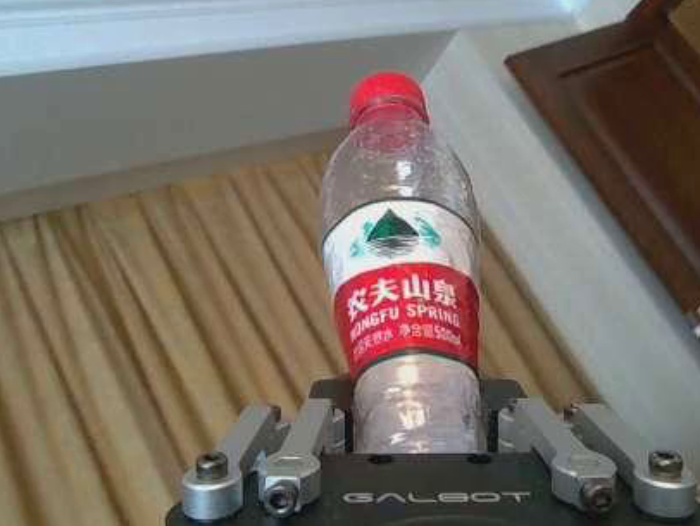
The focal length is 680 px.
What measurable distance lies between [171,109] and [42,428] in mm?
1014

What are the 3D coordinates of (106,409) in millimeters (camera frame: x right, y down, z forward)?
(-737, 442, 2105)

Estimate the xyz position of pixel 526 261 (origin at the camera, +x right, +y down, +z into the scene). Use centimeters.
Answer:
(65.4, -0.8, 248.8)

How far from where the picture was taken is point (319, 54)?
2.177m

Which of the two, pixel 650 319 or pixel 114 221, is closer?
pixel 650 319

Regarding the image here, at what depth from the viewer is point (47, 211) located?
236.0 cm

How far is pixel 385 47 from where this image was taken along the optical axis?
2340 millimetres

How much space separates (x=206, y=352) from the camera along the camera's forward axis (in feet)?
7.737

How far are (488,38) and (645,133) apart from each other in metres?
0.672

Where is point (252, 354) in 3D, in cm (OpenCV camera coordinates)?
(-34.2, 32.1, 243.5)

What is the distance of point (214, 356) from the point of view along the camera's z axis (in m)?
2.374

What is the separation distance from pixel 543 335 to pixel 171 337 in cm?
157.3

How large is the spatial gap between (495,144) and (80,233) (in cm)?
151.1

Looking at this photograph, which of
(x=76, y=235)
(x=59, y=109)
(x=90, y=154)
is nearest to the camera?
(x=59, y=109)

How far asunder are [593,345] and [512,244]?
46.6 centimetres

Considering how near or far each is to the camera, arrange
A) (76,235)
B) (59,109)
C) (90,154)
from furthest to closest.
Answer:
(76,235) > (90,154) > (59,109)

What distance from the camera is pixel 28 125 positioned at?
1.821 metres

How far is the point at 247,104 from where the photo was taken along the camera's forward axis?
2.263 metres

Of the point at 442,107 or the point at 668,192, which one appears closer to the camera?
the point at 668,192

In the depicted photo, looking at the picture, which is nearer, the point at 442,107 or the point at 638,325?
the point at 638,325

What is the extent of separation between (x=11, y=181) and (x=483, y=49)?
5.364 feet

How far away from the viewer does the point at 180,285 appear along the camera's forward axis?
8.055ft

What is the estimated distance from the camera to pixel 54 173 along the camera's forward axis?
2084 mm
